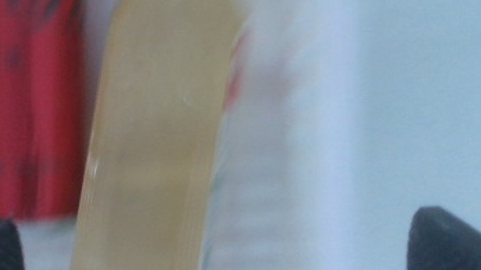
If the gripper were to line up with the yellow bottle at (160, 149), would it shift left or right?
left
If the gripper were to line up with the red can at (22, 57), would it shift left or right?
left
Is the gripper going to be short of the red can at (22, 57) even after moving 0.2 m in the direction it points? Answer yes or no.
No
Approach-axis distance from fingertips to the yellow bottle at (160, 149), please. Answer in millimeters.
109
